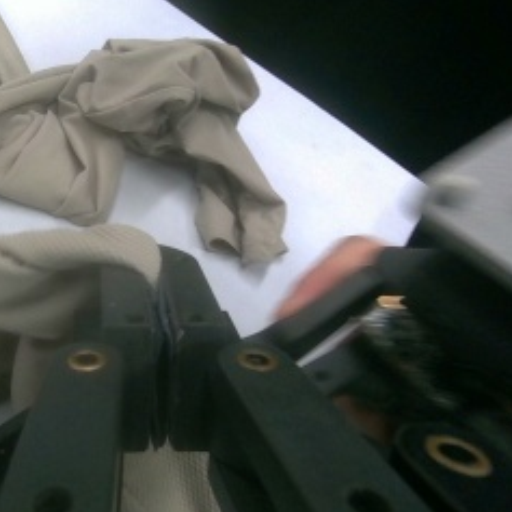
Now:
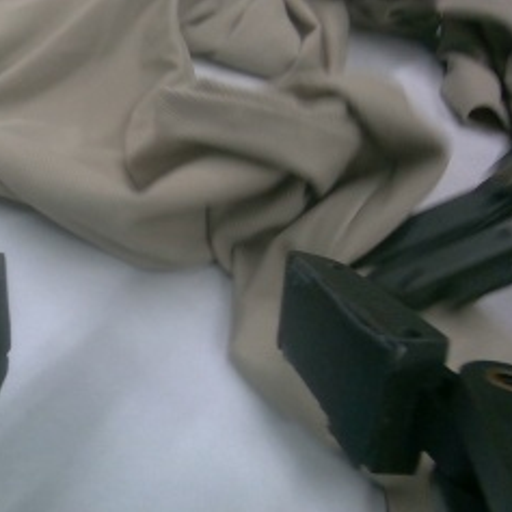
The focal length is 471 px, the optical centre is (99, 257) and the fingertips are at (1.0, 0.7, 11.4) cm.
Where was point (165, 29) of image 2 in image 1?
out of view
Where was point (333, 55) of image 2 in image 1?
[101, 191]
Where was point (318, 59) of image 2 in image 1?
[87, 196]
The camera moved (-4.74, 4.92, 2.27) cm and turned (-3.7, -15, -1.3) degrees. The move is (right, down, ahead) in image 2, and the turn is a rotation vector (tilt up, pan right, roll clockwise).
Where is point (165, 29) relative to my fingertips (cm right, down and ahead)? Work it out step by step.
Same point in image 1: out of view, so can't triangulate
Estimated depth ≈ 21.3 cm
Right of the camera = (x − centre x) × depth / focal length = (165 − 99) × 21.3 / 471 = 3.0 cm
Down from the camera = (y − centre y) × depth / focal length = (29 − 257) × 21.3 / 471 = -10.3 cm
From the fingertips = (right, down, depth) − fingertips = (3.0, -10.3, 21.3) − (1.0, 0.7, 11.4) = (2.0, -11.0, 9.9) cm
Is that point where the fingertips would close? no
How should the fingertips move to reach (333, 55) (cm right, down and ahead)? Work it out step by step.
Same point in image 1: (101, 191)
Lens distortion: small
Corrected for the turn = (101, 191) rotated by (3.7, 15, 1.3) degrees = (230, 158)
Parallax in x = 230 − 333 = -103 px
Pixels from centre = 230 − 99 = 131 px
Depth = (focal length × move right − pixels from centre × move ahead) / parallax = (471 × (-4.74) − 131 × 2.27) / (-103) = (-2232.54 − 297.37) / (-103) = -2529.91 / (-103) = 24.6 cm
Right of the camera ≈ 12.4 cm
Down from the camera ≈ -10.7 cm
From the fingertips = (right, down, depth) − fingertips = (12.4, -10.7, 24.6) − (1.0, 0.7, 11.4) = (11.4, -11.4, 13.2) cm
Is that point where the fingertips would close? no
